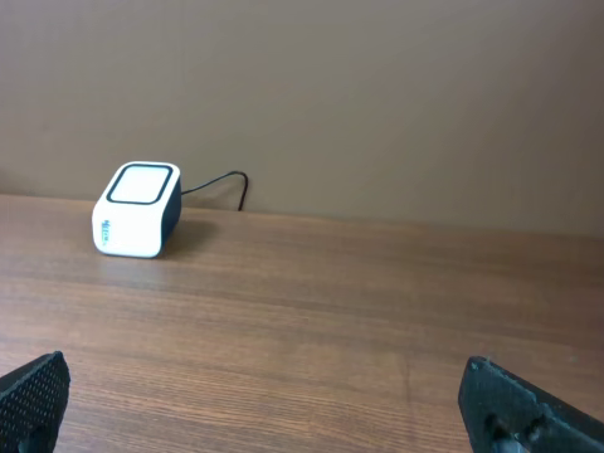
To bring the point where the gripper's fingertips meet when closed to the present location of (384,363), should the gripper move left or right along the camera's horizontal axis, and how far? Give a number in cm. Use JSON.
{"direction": "right", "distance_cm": 7.9}

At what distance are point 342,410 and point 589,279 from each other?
1.195ft

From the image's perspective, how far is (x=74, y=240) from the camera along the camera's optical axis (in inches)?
20.39

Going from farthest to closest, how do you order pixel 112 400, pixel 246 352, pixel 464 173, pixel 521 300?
pixel 464 173
pixel 521 300
pixel 246 352
pixel 112 400

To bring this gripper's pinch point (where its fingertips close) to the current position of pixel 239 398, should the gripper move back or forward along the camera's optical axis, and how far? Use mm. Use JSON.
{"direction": "forward", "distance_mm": 218}

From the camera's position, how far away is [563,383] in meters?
0.350

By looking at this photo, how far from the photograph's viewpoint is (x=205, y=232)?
0.558 meters

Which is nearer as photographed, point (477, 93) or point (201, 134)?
point (477, 93)

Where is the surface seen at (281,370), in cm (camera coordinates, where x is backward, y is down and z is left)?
(-34.1, 12.0, 1.8)

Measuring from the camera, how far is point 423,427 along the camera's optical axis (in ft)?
0.989

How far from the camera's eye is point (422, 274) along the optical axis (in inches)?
19.19

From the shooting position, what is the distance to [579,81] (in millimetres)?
529

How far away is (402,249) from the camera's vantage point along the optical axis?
1.779 feet

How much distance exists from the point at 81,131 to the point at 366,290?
48.5 cm

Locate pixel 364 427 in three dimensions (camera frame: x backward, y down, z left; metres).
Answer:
(-0.297, 0.144, -0.044)

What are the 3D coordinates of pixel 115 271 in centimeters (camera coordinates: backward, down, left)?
(-45.8, 5.2, 21.8)

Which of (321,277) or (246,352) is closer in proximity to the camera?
(246,352)

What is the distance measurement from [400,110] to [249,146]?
21.4 centimetres

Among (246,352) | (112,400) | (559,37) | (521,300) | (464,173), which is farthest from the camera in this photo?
(464,173)

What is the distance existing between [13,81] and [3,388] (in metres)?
0.677

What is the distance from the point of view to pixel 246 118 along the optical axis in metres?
0.575

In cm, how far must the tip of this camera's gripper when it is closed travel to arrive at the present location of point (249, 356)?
27.1

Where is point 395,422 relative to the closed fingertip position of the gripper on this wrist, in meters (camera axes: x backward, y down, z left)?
(-0.209, 0.108, -0.077)

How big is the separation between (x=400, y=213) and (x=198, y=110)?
0.332 m

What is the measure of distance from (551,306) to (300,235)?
294 mm

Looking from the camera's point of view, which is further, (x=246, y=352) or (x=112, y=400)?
(x=246, y=352)

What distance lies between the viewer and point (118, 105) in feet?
1.894
